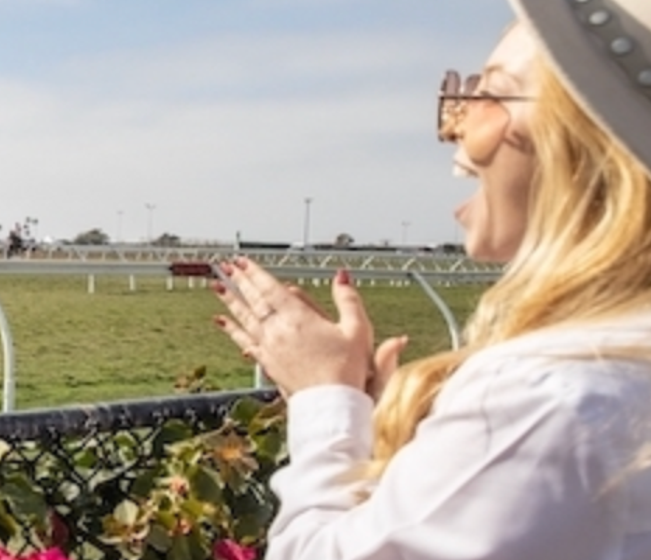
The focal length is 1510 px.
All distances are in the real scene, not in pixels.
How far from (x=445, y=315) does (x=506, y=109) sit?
3401mm

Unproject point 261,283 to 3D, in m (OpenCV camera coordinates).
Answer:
(-0.06, 0.00, 1.42)

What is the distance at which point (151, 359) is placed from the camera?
1410 cm

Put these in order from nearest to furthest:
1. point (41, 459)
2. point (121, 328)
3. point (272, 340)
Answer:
point (272, 340) → point (41, 459) → point (121, 328)

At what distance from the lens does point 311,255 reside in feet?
79.7

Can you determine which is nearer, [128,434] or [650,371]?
[650,371]

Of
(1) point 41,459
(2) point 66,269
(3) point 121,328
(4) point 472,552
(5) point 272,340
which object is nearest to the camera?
(4) point 472,552

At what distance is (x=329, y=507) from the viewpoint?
1225 millimetres

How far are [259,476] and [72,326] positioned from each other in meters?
16.5

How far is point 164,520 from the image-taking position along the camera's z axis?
7.27ft

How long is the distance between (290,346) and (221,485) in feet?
3.37

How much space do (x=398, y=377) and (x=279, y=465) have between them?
3.98 ft

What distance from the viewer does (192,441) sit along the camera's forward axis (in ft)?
7.95

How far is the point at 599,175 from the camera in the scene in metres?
1.21

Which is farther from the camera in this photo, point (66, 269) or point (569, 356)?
point (66, 269)

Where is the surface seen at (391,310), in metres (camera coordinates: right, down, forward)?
(0.38, 0.17, 8.77)

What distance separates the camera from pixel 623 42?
1223mm

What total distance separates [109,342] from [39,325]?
10.0 feet

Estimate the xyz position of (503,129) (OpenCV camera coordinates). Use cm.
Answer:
(15, -13, 130)

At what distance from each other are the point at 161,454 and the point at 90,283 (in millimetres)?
22113

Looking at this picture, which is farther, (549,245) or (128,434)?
(128,434)

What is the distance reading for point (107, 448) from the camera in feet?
7.66

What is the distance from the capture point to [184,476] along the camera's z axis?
91.4 inches
